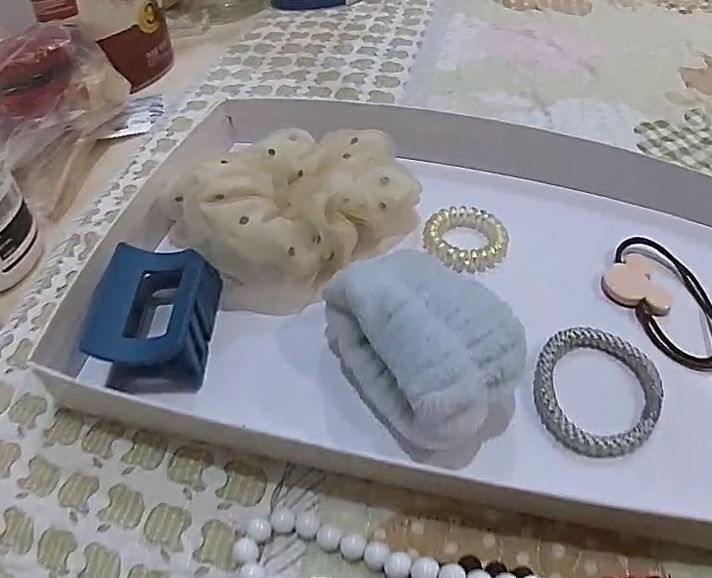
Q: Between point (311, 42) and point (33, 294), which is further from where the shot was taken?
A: Point (311, 42)
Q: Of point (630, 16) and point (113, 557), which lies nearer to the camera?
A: Point (113, 557)
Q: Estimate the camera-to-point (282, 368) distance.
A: Roughly 25.1 centimeters
